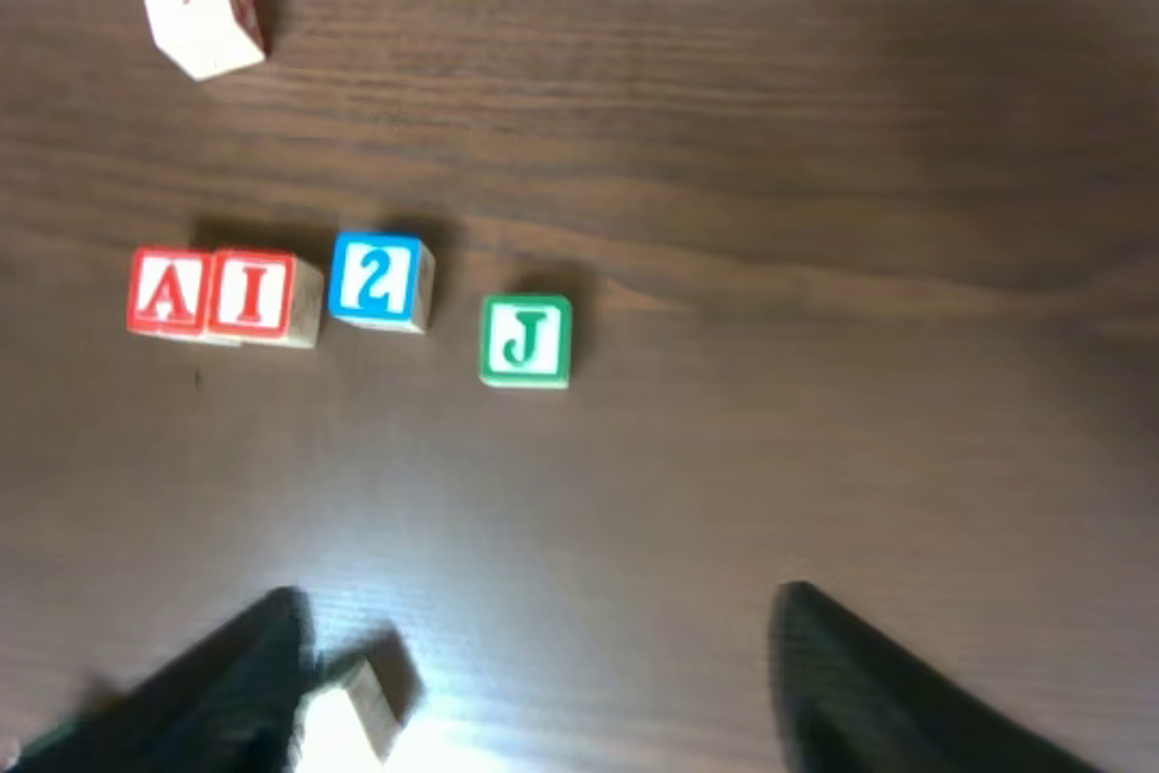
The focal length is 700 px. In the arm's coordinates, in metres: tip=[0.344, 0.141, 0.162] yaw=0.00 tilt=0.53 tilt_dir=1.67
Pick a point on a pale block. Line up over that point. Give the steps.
Pale block: pixel (207, 33)
Going straight down, the gripper lands at: (560, 520)
Gap right in the picture ≈ -0.129 m
Gap up in the picture ≈ 0.178 m
Picture right, in the arm's axes = (cos(yaw), sin(yaw)) = (cos(0.00), sin(0.00)) = (1.000, 0.000)
Picture up, in the arm's axes = (-sin(yaw), cos(yaw)) = (0.000, 1.000)
Move = gap right × picture right + gap up × picture up = -0.129 × (1.000, 0.000) + 0.178 × (0.000, 1.000) = (-0.129, 0.178) m
New position = tip + move = (0.344, 0.141) + (-0.129, 0.178) = (0.215, 0.319) m
Distance to move = √((-0.129)² + 0.178²) = 0.220 m
Lined up before the move (within 0.02 m)? 0.220 ≥ 0.02, so no
